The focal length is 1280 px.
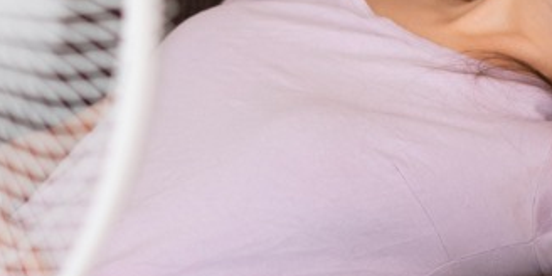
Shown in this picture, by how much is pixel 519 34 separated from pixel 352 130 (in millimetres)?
257

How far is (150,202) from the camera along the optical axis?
1188 mm

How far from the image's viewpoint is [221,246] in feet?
3.80

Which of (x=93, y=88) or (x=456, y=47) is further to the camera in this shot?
(x=456, y=47)

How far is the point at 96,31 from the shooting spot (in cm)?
54

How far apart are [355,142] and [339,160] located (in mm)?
25

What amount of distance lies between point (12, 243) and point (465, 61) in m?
0.76

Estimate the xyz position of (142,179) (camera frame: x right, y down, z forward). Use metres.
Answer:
(-0.13, 0.04, 1.22)

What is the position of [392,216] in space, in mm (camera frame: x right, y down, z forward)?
(106, 71, 1167)

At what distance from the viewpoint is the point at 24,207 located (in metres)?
0.58

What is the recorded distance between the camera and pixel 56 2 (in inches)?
21.1

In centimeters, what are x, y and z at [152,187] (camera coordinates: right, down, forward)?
(-12, 5, 120)

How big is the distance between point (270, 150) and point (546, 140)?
25 cm

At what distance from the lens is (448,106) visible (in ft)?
4.01

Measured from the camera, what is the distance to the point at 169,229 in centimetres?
117

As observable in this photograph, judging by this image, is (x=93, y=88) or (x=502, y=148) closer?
(x=93, y=88)

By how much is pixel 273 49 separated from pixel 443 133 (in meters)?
0.22

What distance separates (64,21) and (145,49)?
0.08m

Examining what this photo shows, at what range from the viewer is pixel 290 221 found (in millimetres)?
1156

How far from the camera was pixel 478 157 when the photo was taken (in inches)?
46.1
